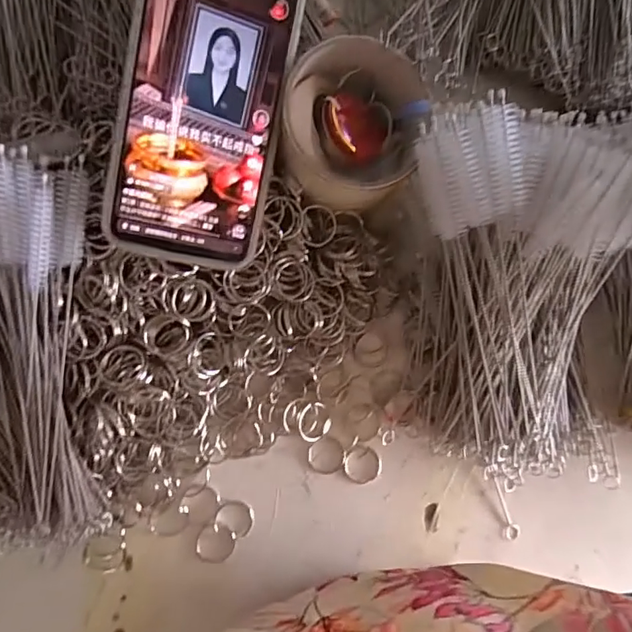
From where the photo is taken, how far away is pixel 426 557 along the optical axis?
0.345 metres

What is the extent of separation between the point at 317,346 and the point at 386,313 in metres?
0.055

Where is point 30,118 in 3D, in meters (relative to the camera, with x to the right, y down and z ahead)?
(-0.150, -0.104, 0.271)

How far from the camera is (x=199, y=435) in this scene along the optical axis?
0.311 meters

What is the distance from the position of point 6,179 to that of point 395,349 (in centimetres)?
24.4

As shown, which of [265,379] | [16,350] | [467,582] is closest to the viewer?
[467,582]

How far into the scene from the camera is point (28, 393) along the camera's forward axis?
27.4 cm

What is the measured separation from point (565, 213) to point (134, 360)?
25.0 cm

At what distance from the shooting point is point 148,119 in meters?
0.255

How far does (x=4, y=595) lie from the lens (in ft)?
1.011

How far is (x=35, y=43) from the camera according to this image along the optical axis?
260 millimetres

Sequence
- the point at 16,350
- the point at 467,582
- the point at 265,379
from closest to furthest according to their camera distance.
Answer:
the point at 467,582 → the point at 16,350 → the point at 265,379

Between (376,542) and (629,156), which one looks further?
(376,542)

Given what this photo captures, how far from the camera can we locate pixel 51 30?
10.21 inches

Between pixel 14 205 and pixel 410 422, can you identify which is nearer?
pixel 14 205

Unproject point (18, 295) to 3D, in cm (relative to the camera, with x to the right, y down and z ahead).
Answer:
(-15.3, -1.1, 26.6)

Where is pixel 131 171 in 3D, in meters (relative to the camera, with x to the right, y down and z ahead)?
(-0.092, -0.072, 0.257)

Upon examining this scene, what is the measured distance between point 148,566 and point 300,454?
0.115m

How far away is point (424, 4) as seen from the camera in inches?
12.30

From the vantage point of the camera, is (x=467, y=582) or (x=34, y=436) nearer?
(x=467, y=582)

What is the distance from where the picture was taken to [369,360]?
34.6 centimetres
